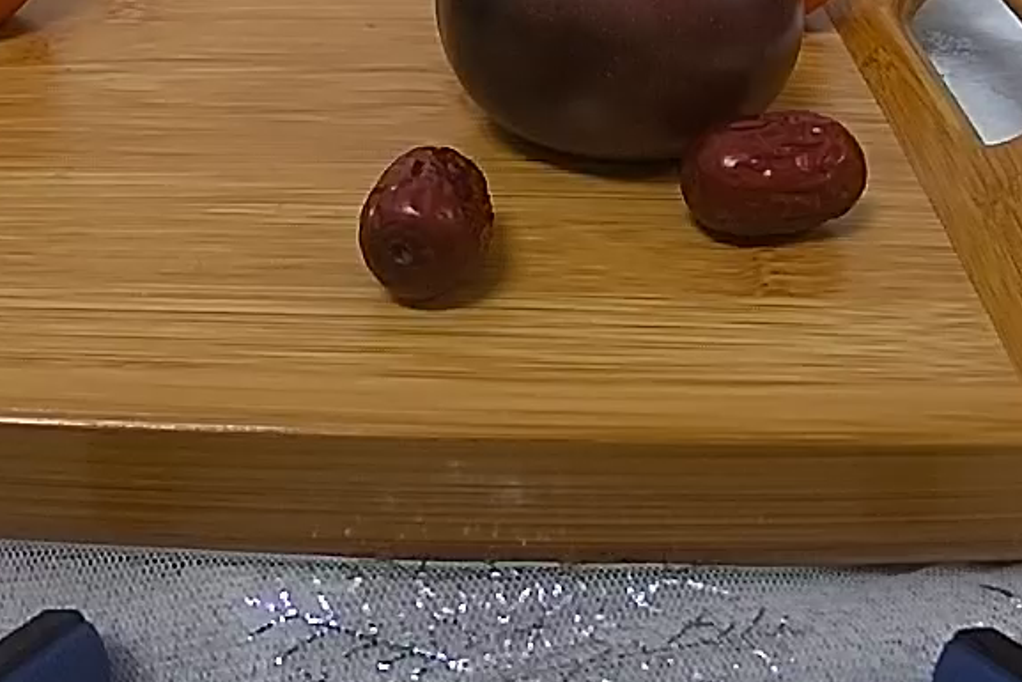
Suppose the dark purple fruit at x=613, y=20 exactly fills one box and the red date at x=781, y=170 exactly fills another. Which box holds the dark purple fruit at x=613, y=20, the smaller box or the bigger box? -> the bigger box
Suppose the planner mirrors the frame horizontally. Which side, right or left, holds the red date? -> left
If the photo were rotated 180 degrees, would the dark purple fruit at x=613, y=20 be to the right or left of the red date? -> right
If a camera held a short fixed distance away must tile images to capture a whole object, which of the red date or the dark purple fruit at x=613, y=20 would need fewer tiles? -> the red date
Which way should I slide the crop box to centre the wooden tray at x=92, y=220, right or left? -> left
